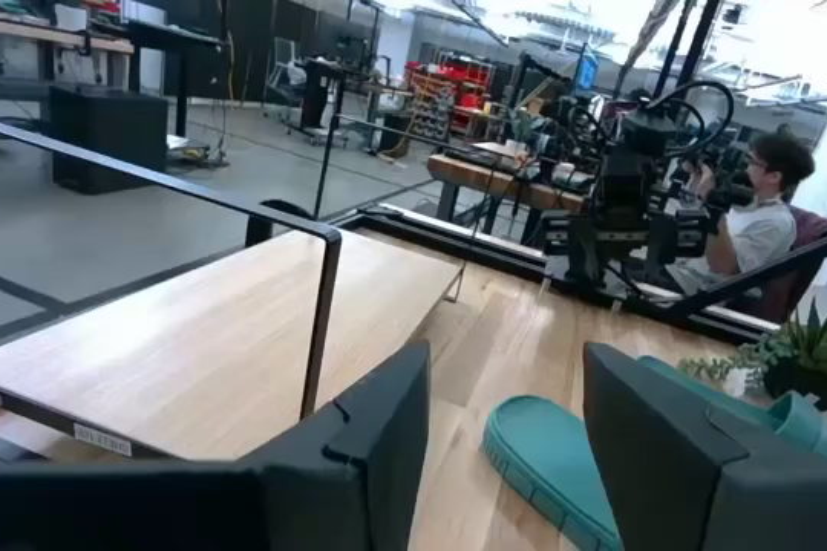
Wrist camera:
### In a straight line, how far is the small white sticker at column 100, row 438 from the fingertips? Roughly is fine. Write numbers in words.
Twenty-seven centimetres

